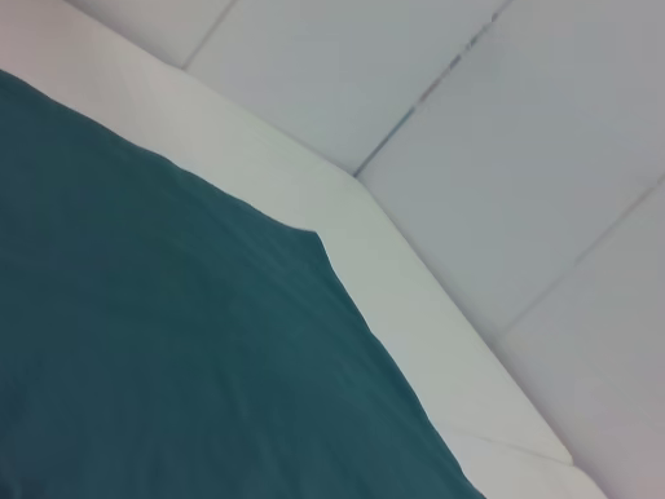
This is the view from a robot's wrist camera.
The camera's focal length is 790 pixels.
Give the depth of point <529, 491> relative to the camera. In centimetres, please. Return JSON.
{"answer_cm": 74.5}

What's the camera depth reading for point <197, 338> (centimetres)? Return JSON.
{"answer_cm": 51.1}

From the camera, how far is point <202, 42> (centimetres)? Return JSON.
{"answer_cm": 99.6}

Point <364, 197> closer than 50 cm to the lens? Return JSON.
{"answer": false}

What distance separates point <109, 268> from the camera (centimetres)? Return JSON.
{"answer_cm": 49.9}

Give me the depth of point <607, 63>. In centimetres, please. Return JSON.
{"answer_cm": 106.7}

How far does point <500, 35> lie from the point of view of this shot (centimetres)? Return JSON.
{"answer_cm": 118.2}

